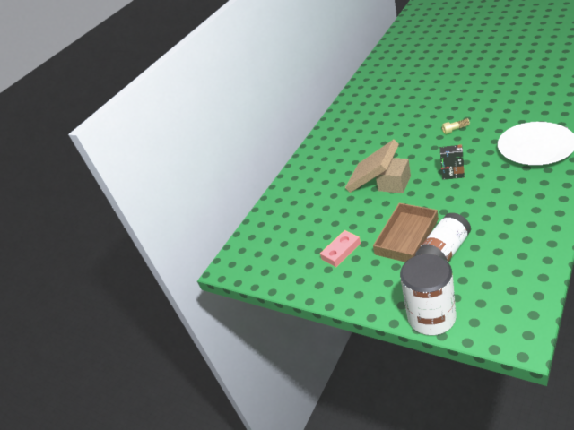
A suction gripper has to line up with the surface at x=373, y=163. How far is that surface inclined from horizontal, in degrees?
38
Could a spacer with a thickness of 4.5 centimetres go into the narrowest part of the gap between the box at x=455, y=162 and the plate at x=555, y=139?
yes
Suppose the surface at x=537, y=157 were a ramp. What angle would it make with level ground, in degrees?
1
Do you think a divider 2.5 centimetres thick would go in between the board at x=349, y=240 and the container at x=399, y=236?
yes
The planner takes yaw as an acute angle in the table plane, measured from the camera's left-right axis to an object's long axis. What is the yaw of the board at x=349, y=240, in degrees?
45
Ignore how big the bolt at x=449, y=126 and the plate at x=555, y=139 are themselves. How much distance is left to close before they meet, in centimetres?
9.0
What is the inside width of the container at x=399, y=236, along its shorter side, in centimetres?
7.0
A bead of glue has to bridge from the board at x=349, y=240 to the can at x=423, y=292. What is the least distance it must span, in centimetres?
16.5
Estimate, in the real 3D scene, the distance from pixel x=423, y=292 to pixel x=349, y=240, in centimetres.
26.1
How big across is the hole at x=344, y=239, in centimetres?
1.8
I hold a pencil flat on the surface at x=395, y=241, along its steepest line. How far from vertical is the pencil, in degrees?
90
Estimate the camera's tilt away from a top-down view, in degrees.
51
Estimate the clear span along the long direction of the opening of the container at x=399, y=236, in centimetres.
11.4
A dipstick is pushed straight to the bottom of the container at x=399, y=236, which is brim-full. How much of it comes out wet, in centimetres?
2.1
